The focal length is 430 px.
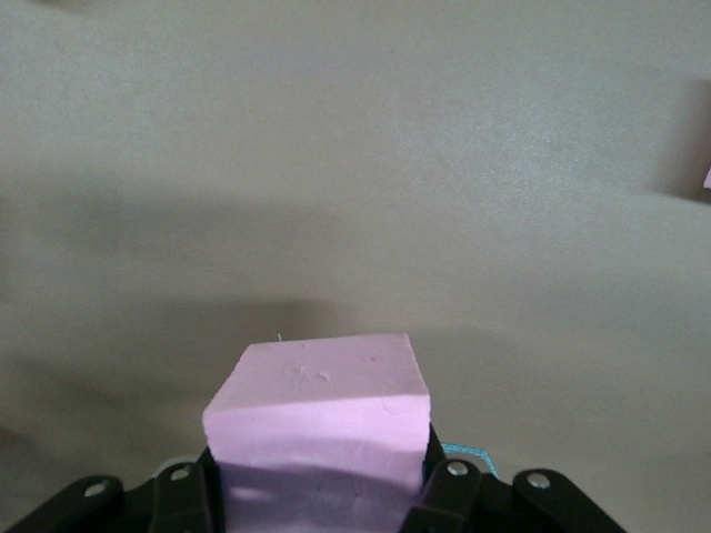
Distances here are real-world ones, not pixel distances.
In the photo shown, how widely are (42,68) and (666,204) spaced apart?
1.143 ft

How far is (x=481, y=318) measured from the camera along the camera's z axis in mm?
256

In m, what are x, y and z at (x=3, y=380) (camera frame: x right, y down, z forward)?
(-0.212, 0.067, 0.255)

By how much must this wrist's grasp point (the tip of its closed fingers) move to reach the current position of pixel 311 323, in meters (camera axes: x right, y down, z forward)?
(-0.017, -0.027, 0.090)

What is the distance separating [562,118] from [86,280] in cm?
28.3

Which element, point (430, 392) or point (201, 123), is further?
point (430, 392)

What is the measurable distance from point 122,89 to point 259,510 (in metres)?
0.216

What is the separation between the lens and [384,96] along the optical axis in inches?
9.05

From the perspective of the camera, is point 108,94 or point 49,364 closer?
point 108,94

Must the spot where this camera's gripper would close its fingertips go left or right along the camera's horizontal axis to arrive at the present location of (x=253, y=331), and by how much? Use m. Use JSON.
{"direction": "left", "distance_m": 0.051}

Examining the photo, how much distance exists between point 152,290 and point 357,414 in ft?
0.579

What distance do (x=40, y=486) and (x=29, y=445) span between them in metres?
0.029

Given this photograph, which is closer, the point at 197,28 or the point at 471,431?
the point at 197,28

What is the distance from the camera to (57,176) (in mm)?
233

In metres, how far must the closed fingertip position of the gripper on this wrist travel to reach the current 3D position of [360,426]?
0.050

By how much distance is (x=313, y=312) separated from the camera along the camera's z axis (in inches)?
9.94

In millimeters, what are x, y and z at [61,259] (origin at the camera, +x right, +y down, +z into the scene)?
(-168, -5, 242)

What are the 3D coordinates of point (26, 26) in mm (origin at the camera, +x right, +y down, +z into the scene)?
(-169, -124, 218)

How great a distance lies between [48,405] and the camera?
25.9 cm

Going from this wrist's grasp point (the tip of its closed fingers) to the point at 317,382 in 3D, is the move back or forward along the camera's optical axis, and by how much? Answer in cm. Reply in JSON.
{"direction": "back", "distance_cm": 3.4}

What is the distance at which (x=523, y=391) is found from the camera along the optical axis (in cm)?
26.5

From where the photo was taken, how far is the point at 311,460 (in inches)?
4.68

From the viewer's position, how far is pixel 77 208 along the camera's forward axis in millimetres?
237

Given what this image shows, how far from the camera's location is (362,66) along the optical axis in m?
0.227

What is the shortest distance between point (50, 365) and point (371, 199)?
8.45 inches
